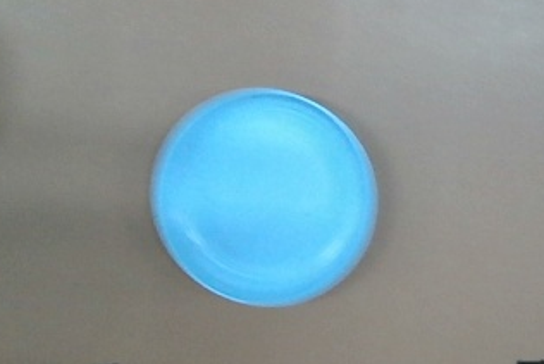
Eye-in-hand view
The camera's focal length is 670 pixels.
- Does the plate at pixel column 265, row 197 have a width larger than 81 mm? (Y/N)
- Y
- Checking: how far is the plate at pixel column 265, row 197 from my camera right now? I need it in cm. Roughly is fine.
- ~62 cm
